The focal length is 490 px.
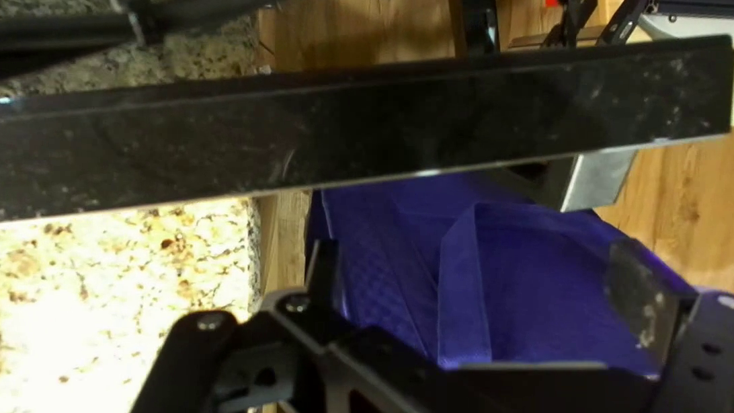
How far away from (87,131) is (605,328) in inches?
13.89

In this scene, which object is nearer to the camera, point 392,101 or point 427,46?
point 392,101

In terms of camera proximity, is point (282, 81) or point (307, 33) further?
point (307, 33)

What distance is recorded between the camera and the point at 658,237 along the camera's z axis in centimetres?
145.7

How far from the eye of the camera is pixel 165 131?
0.14 meters

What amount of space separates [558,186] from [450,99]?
0.09 metres

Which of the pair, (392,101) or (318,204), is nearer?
(392,101)

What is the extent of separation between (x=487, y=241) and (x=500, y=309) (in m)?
0.12

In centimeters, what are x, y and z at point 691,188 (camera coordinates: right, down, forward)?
(96.4, -5.5, 142.9)

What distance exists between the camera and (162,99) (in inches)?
5.34

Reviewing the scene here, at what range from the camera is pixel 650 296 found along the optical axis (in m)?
0.13

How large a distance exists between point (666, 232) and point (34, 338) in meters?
1.57

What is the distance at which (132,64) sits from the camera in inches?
15.73

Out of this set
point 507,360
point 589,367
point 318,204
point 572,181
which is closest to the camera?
point 589,367

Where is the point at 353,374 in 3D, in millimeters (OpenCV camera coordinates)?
(-2, 30, 88)

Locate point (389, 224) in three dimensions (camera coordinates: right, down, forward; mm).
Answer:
(22, 17, 480)

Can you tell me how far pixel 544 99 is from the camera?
146mm

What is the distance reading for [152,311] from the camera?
0.45m

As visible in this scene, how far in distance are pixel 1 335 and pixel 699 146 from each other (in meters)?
1.63

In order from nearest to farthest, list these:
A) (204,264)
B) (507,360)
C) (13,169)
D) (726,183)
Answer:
(13,169), (507,360), (204,264), (726,183)

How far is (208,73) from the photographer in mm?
407

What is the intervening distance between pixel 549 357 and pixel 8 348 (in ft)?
1.46

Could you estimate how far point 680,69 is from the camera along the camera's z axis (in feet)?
0.49
